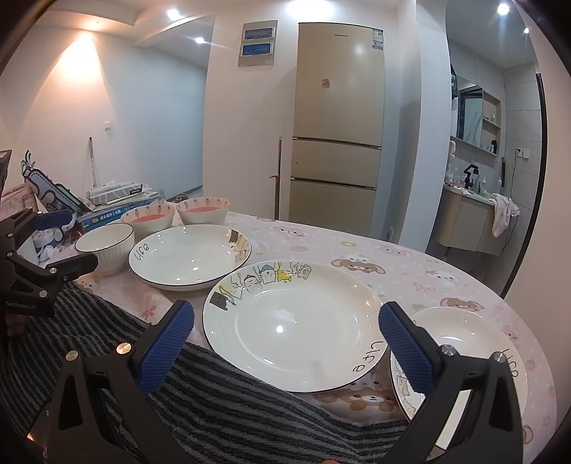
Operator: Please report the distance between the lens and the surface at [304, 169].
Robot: 1274 mm or so.
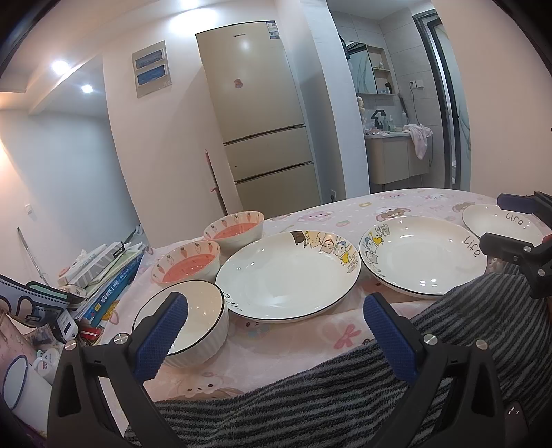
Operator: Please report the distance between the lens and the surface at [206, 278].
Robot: 286 mm or so.
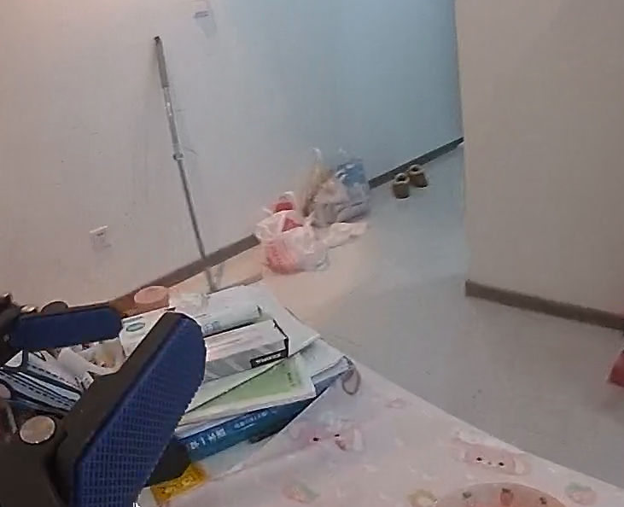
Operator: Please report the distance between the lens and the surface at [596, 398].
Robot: 1410 mm or so.
